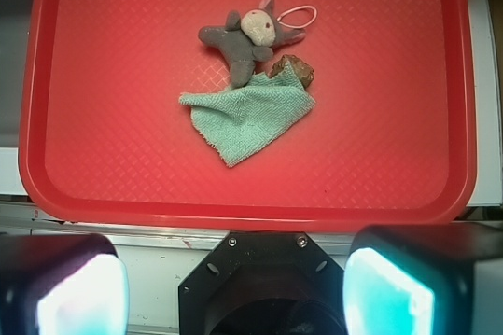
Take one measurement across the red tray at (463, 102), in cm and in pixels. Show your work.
True size ~ 41.2 cm
Edges: (26, 70), (472, 76)
Size in the image = sqrt((472 - 26)**2 + (76 - 70)**2) = 446 px
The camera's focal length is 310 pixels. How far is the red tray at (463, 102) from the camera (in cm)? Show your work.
Distance from the camera = focal length * true size / size in the image = 310 * 41.2 / 446 = 28.6 cm
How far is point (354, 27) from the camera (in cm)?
28.4
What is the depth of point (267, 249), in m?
0.256
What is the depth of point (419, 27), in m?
0.282
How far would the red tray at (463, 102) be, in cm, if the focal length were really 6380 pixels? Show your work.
Distance from the camera = focal length * true size / size in the image = 6380 * 41.2 / 446 = 589.4 cm
